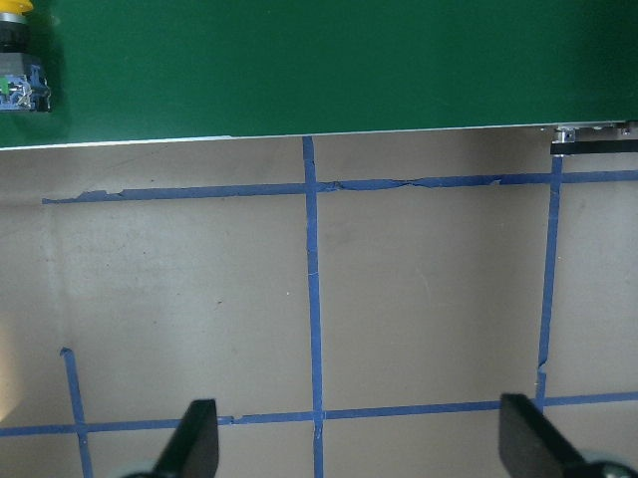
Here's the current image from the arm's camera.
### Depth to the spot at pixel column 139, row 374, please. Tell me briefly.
About 0.468 meters.

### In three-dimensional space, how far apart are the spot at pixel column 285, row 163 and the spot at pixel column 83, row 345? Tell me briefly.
About 0.269 meters, straight-line.

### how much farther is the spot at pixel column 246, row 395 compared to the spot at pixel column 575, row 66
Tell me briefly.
Close to 0.120 meters.

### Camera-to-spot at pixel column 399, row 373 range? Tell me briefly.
Close to 0.480 meters.

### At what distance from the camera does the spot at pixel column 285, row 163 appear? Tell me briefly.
Maybe 0.432 meters.

